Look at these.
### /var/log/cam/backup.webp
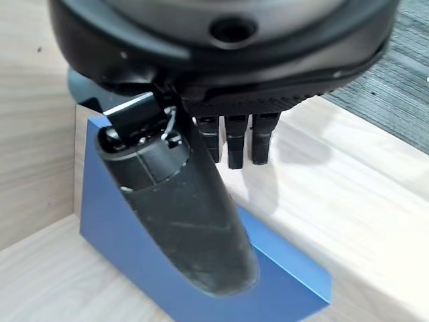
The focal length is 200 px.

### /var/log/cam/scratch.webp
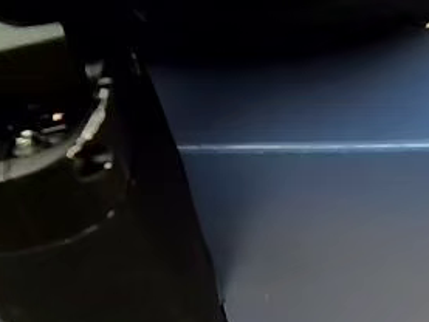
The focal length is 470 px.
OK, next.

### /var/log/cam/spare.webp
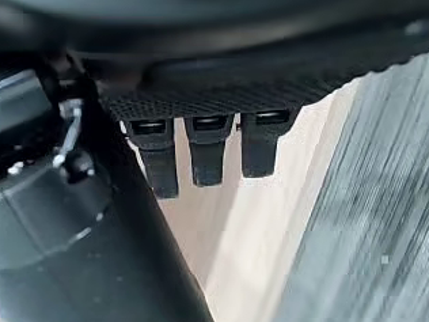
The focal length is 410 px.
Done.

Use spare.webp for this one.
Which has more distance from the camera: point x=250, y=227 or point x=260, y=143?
point x=250, y=227

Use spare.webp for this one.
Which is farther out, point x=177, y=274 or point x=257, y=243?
point x=257, y=243

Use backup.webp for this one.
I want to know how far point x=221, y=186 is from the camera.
68 mm

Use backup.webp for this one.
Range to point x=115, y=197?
263 mm

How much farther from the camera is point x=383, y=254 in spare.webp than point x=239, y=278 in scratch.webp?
544 mm

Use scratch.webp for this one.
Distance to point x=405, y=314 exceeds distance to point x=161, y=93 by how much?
23 mm

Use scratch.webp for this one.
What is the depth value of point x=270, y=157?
81 mm

